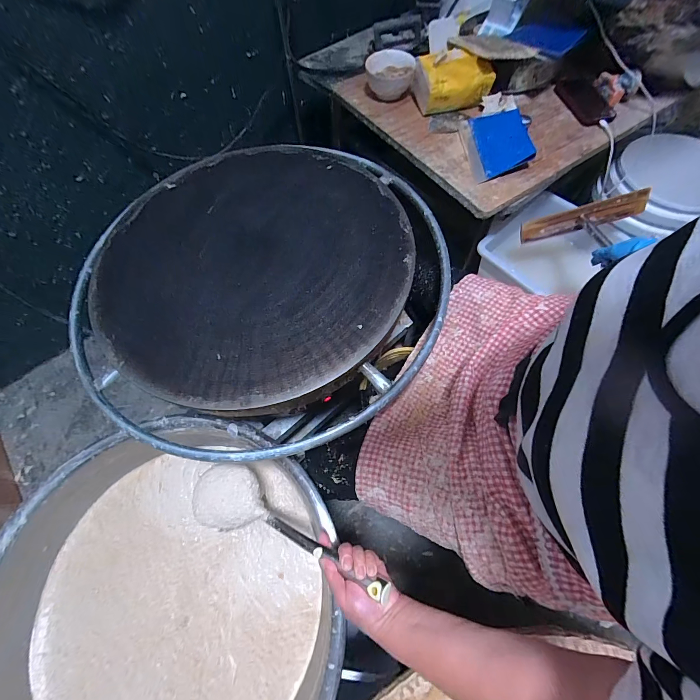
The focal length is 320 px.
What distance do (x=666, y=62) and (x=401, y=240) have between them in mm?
734

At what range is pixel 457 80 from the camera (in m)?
0.684

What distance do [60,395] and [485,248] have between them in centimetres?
140.1

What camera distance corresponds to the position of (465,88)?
695 millimetres

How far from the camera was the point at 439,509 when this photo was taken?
0.448 meters

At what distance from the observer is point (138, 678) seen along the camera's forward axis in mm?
529

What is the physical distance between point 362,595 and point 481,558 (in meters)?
0.163

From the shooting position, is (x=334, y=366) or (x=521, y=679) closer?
(x=521, y=679)

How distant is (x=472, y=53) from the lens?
65.7cm

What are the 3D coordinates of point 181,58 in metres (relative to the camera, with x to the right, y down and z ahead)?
(-0.476, -0.821, 0.890)

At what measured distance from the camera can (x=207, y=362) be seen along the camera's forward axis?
1.623 feet

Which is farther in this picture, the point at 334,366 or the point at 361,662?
the point at 361,662

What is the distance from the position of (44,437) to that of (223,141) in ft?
3.681

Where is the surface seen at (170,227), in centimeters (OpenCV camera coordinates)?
(-36.0, -24.6, 63.3)

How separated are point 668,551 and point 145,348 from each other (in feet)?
2.035

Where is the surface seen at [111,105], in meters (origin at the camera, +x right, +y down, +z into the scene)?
(-0.614, -0.631, 0.814)

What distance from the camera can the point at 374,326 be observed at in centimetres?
50.5

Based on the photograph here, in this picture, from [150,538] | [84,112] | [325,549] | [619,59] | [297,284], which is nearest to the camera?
[325,549]

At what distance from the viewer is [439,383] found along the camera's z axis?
0.602 meters

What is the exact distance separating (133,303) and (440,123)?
0.756m

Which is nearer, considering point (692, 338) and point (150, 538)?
point (692, 338)

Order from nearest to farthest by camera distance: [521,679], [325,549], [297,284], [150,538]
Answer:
1. [521,679]
2. [325,549]
3. [297,284]
4. [150,538]

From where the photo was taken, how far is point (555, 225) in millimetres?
696
